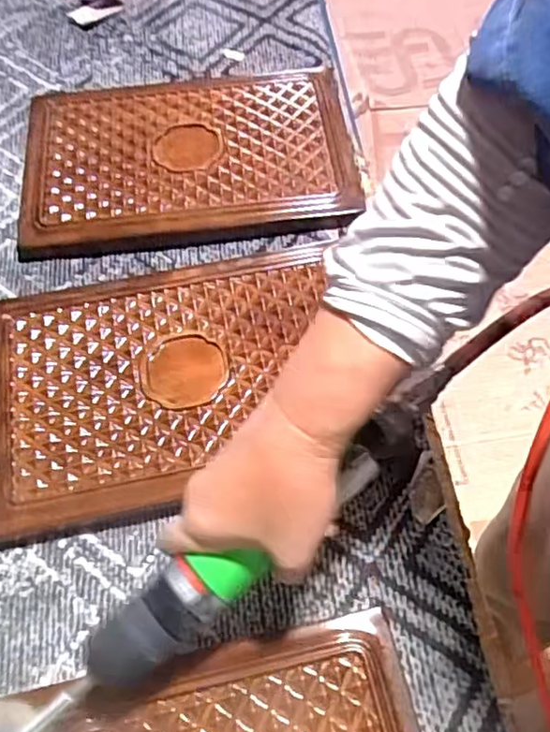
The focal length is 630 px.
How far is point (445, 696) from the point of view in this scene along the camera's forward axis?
0.38 m

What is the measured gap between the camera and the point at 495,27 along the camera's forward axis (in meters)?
0.28

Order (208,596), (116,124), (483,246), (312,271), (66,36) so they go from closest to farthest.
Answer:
(483,246) → (208,596) → (312,271) → (116,124) → (66,36)

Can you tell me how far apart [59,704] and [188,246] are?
1.303ft

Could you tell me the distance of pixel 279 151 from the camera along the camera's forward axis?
0.63 metres

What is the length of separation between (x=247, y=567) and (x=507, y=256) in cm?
21.2

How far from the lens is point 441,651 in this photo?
1.289ft

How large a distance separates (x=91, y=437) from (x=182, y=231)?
21.9 cm

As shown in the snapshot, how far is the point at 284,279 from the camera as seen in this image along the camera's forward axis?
545 millimetres

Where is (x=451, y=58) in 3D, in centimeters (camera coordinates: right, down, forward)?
(63.4, -109.5, 236.7)

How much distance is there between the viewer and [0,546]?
0.45 metres

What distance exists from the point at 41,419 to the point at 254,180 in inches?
11.86

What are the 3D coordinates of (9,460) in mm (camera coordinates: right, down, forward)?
(-194, 70, 458)

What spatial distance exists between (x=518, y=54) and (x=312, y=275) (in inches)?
11.70

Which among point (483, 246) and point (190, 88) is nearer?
point (483, 246)

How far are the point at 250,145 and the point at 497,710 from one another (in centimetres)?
53.2

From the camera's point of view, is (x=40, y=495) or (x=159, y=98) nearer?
(x=40, y=495)

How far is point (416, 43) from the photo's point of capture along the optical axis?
2299 mm

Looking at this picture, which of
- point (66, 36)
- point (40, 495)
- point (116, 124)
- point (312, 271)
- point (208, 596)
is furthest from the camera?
point (66, 36)

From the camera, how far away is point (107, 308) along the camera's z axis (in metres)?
0.53

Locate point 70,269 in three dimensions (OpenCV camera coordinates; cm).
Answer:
(-18.6, -8.6, 58.7)

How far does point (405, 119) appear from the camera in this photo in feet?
6.50

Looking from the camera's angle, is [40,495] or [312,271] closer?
[40,495]
